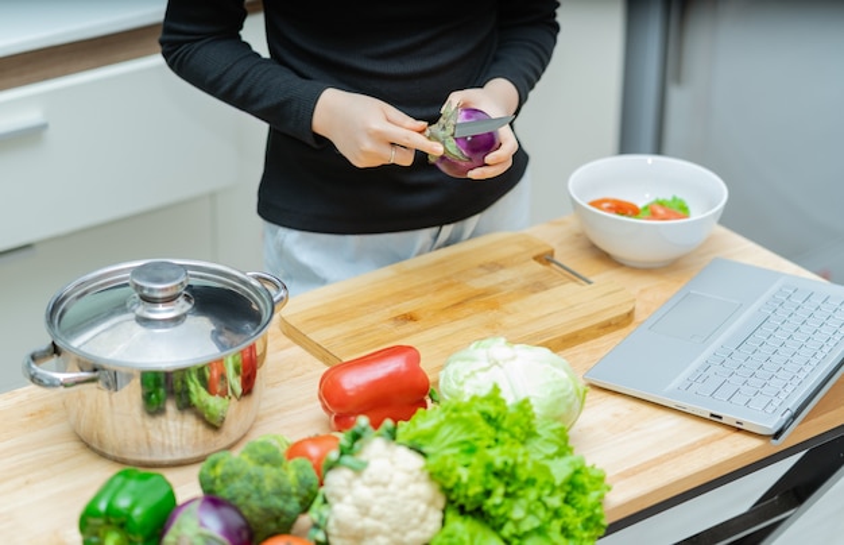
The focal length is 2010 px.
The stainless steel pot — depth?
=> Approximately 1.91 meters
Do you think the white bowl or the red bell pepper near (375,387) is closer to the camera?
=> The red bell pepper
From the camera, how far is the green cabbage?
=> Approximately 1.98 meters
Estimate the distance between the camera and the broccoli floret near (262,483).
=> Approximately 1.80 meters
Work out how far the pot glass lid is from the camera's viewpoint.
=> Approximately 1.94 meters
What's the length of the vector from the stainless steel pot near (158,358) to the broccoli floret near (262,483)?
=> Approximately 0.19 meters
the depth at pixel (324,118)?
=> Approximately 2.24 meters
